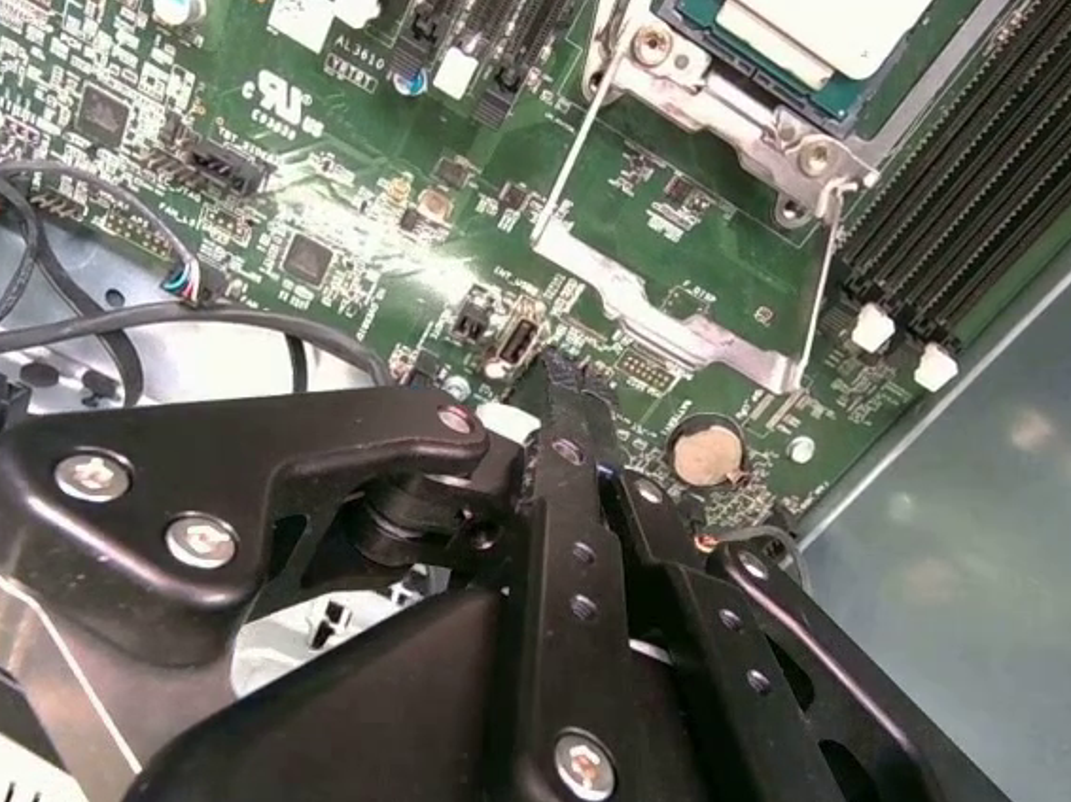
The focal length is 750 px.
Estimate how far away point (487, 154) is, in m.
0.182
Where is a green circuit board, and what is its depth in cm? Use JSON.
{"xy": [396, 205], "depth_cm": 18.9}
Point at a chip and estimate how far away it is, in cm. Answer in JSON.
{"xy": [103, 118], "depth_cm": 18.3}
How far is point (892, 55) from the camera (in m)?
0.160
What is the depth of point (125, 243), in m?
0.200
